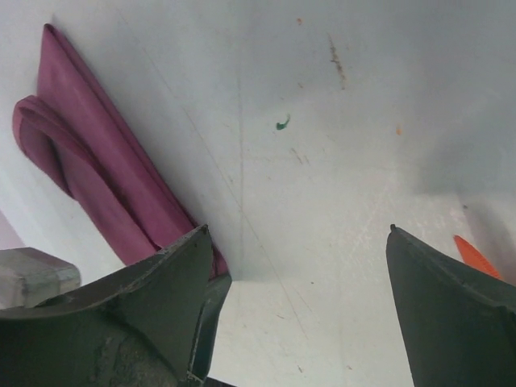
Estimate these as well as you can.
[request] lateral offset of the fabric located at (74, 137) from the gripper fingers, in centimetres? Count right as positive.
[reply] -20.0
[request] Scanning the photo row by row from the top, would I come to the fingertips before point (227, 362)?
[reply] yes
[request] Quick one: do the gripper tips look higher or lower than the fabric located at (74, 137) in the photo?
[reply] lower
